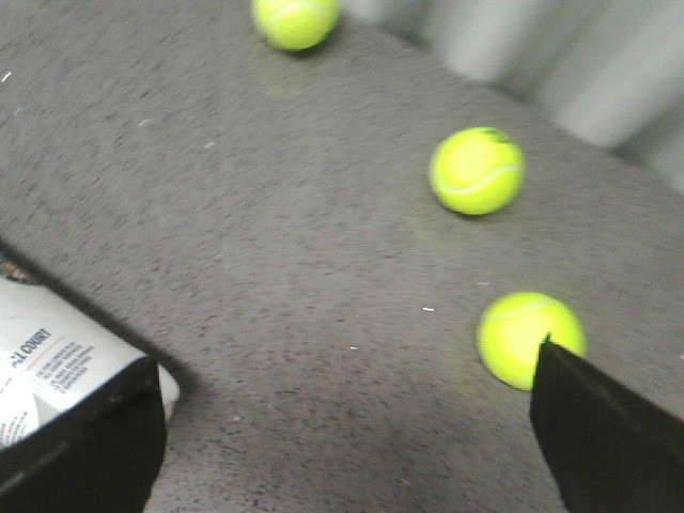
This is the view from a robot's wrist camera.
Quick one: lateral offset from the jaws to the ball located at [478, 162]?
Right by 9.8 centimetres.
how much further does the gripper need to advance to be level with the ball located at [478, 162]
~28.9 centimetres.
